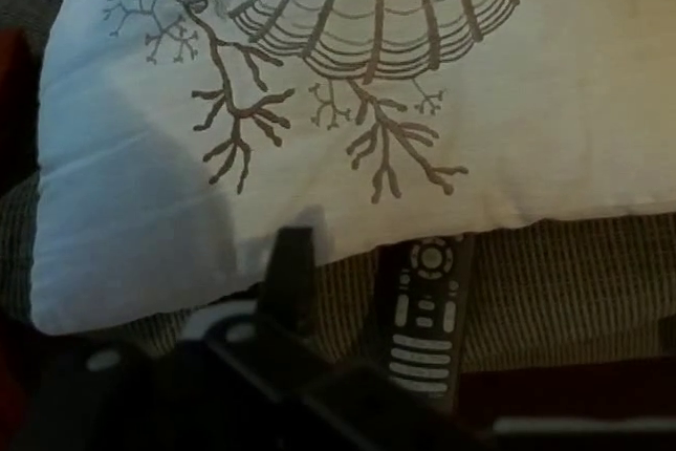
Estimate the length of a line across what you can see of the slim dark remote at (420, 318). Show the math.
Real span ≈ 5.6 cm
Opposite edges: (374, 313), (464, 324)
Span in pixels = √((464 - 374)² + (324 - 313)²) = 91 px
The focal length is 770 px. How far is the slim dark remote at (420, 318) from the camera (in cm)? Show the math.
Distance = focal length × real span / span in pixels = 770 × 5.6 / 91 = 47.4 cm
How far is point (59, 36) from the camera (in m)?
0.474
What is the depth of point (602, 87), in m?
0.403
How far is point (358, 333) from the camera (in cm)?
48.9
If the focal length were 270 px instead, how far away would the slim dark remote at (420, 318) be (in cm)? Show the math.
Distance = focal length × real span / span in pixels = 270 × 5.6 / 91 = 16.6 cm
